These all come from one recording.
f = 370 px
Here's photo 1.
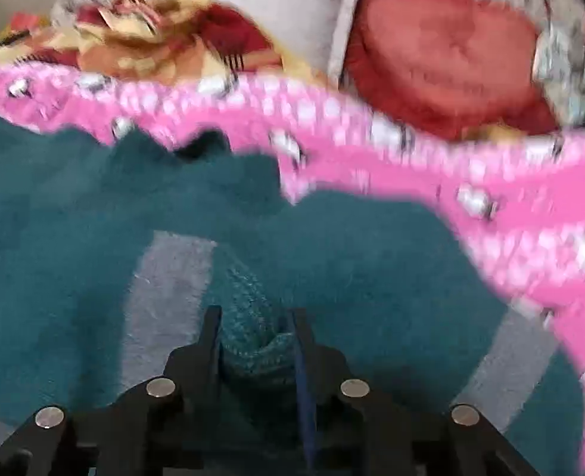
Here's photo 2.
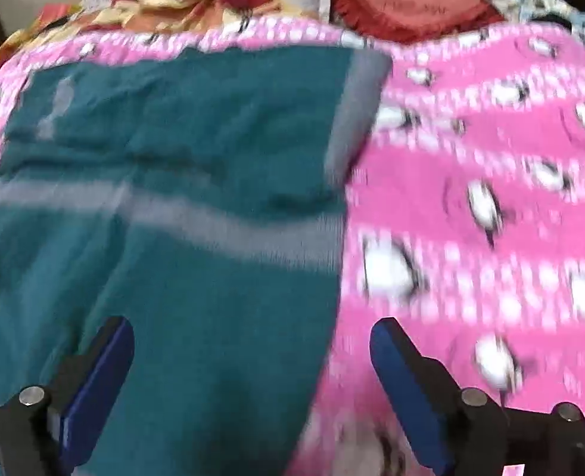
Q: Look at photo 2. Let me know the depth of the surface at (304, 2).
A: About 27.1 inches
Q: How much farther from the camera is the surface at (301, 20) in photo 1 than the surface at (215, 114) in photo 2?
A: 10.8 inches
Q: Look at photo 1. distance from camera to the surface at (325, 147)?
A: About 13.0 inches
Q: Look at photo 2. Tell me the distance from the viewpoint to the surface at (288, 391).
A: About 7.8 inches
